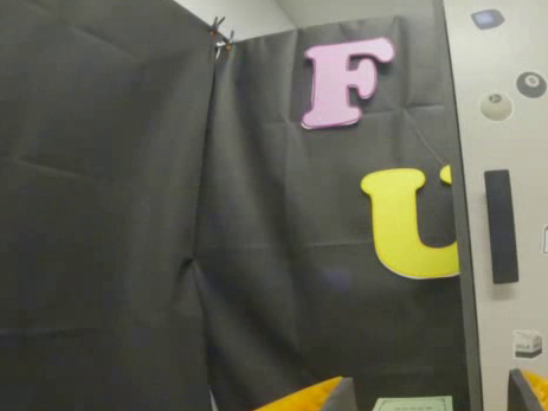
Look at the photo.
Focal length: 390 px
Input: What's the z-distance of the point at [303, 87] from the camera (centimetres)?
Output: 124
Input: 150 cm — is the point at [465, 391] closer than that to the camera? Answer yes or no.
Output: Yes.
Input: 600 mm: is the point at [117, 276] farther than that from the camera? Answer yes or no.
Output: Yes.
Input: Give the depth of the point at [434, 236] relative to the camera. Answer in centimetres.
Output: 90
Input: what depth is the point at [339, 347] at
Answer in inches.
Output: 38
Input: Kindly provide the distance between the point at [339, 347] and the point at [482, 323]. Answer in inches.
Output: 25
